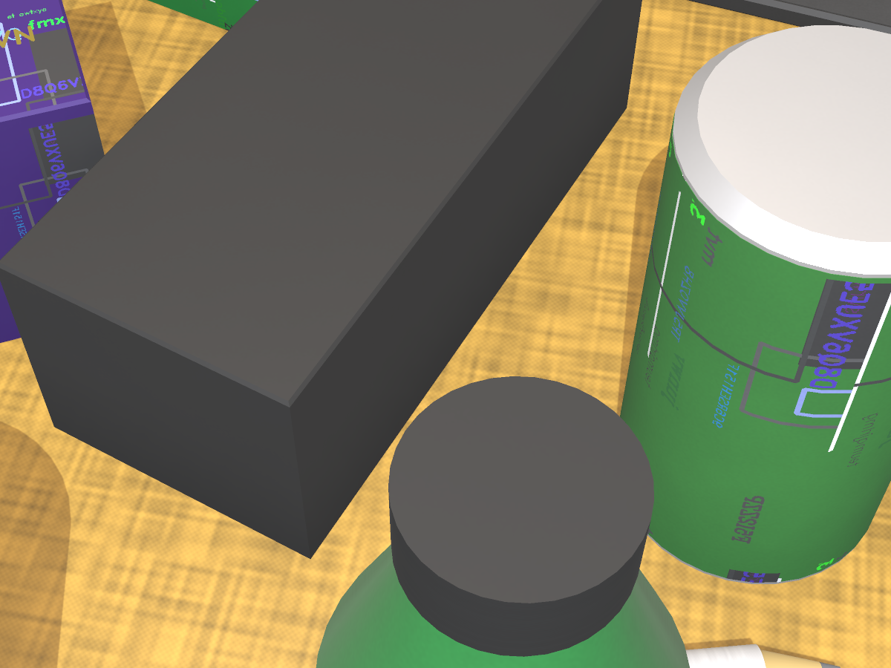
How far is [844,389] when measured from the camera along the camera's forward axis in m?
0.28

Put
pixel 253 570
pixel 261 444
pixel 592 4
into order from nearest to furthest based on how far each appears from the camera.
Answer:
pixel 261 444
pixel 253 570
pixel 592 4

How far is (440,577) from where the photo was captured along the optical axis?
0.15 m

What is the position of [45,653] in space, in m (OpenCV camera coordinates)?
(-0.093, 0.074, 0.335)

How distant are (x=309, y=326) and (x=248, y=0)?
179 millimetres

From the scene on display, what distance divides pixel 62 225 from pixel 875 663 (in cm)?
21.3

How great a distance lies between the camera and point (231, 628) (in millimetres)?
339

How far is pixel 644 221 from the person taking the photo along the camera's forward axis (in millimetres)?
419

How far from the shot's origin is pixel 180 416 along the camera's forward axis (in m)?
0.33

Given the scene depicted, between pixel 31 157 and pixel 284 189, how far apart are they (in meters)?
0.06

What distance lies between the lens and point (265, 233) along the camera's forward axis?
32.7cm

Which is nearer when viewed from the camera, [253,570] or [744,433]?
[744,433]

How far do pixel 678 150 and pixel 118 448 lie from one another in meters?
0.17

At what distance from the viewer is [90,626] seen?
339 millimetres

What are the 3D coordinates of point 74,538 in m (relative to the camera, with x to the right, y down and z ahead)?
(-0.091, 0.050, 0.354)

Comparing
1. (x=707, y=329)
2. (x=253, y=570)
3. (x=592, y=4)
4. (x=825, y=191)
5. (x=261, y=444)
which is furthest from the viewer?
(x=592, y=4)

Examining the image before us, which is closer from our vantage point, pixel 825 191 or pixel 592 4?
pixel 825 191

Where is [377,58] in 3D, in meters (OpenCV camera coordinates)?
(-0.017, -0.070, 0.364)

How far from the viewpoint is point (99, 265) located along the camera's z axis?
0.32 metres

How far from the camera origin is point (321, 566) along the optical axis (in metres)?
0.35

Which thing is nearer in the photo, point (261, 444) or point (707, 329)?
point (707, 329)

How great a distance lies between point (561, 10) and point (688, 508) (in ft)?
0.45

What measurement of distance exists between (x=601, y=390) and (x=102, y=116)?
18.0cm
